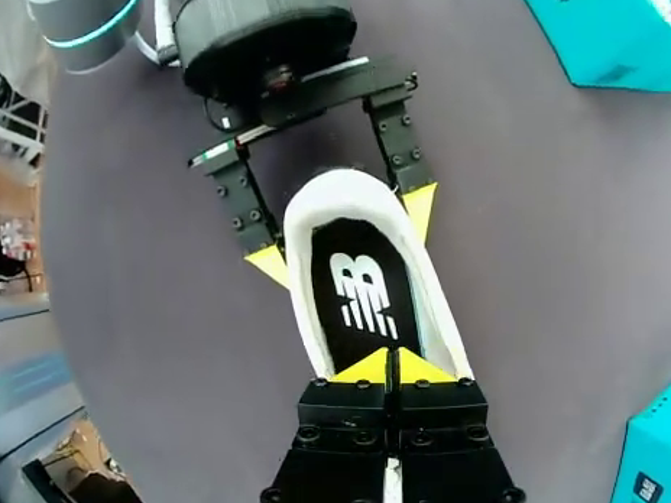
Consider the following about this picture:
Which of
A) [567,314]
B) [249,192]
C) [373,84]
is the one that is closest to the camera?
[373,84]

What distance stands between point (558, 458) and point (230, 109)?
42.7 centimetres

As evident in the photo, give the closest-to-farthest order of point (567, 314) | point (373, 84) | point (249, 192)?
point (373, 84), point (249, 192), point (567, 314)

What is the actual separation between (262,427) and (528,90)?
0.383 metres

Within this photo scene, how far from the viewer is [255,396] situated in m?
0.228

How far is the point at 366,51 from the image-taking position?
0.219 meters

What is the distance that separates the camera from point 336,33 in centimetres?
8.9

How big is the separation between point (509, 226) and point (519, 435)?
0.660 feet

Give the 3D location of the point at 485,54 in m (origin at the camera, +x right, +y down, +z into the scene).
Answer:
(0.128, -0.182, 0.210)

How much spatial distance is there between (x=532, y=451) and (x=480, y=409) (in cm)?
26.1

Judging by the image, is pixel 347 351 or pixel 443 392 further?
pixel 347 351

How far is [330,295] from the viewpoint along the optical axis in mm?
180

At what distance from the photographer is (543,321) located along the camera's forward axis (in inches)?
8.17

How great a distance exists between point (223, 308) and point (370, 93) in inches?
7.36

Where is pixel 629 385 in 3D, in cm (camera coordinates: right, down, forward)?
(32.0, 16.4, 19.6)

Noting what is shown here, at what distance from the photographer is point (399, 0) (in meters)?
0.216

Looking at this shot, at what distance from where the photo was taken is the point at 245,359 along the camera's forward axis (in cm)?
22.8

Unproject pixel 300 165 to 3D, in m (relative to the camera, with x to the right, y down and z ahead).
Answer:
(-0.028, -0.064, 0.223)

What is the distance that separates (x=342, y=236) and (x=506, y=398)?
199 mm

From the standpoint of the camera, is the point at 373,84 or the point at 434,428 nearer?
the point at 434,428

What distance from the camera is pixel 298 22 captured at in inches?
2.85

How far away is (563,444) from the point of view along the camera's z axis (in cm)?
20.5
